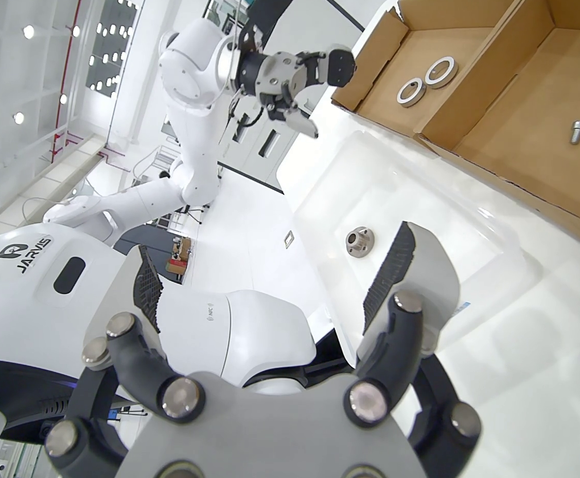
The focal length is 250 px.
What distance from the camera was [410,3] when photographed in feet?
1.46

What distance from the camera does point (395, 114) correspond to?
47.3cm

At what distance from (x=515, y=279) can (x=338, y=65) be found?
33.8 centimetres

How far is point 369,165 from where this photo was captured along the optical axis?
1.607ft

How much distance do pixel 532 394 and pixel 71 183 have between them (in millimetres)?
7125

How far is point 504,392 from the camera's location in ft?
0.76

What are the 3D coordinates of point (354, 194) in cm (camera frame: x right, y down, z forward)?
(12.2, -8.9, 48.9)

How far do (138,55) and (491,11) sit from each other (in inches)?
259.14

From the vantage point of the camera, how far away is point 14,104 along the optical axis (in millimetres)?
3619

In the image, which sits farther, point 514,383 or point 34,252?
point 34,252

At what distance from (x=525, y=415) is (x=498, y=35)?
406 mm

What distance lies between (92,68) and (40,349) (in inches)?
272.70

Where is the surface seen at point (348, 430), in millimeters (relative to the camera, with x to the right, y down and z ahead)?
(13, 43, 55)

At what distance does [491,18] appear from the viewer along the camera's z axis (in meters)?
0.33

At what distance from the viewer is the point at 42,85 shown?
402.9 centimetres

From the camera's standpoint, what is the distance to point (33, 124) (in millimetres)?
4223

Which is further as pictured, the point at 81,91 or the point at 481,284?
the point at 81,91

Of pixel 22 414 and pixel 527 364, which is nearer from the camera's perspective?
pixel 527 364

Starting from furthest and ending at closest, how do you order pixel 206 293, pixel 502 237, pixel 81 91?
pixel 81 91, pixel 206 293, pixel 502 237

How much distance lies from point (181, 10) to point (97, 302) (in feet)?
21.26

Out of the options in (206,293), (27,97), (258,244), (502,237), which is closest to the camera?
(502,237)

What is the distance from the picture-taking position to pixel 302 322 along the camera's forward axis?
22.35 inches

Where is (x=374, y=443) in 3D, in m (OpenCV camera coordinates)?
(0.018, 0.045, 0.054)
